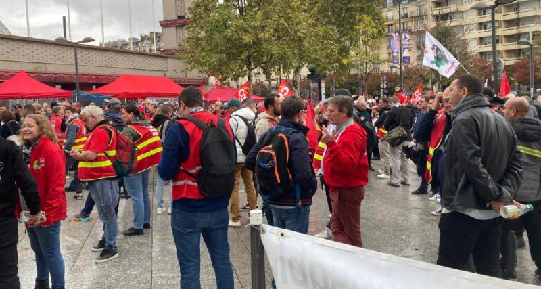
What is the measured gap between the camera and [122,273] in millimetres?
5176

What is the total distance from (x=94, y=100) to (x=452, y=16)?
238 ft

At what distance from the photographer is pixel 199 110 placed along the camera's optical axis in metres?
3.87

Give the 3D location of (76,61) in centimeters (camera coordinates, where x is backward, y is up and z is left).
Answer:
(-2389, 420, 982)

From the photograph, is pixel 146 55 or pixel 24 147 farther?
pixel 146 55

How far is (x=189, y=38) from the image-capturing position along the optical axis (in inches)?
861

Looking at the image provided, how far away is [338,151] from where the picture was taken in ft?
14.2

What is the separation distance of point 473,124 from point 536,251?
2107mm

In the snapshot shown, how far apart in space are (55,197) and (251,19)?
16.9m

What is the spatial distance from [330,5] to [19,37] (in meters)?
21.2

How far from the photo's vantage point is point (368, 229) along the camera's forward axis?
6.70 meters

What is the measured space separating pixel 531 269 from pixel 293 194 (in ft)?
9.48

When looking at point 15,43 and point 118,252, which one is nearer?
point 118,252

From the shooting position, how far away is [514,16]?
75250 millimetres

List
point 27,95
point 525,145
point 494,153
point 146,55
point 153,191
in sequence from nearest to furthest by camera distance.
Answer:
point 494,153 → point 525,145 → point 153,191 → point 27,95 → point 146,55

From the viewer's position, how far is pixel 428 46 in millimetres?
10812

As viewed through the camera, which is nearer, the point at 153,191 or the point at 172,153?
the point at 172,153

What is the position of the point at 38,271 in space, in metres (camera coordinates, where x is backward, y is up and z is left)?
(-4.55, -1.22, 2.24)

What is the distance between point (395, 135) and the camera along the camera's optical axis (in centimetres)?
1002

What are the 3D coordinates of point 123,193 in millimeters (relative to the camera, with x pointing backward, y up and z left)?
(-9742, -1003, 3030)

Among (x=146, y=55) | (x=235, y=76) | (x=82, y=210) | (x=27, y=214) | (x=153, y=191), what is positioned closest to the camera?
(x=27, y=214)

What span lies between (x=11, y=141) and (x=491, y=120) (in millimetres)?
3685

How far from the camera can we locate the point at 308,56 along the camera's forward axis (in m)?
25.3
